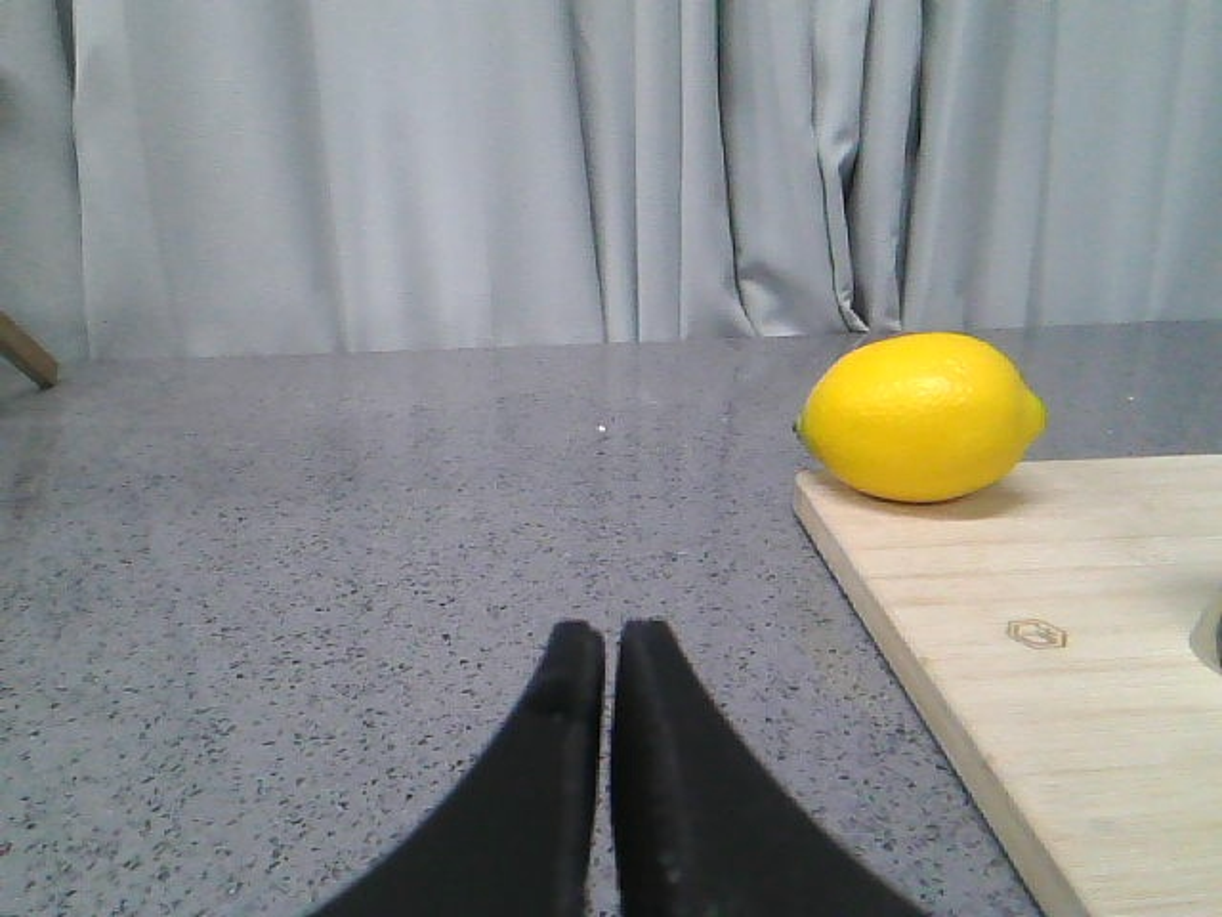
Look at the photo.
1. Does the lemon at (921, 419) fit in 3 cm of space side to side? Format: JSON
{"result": false}
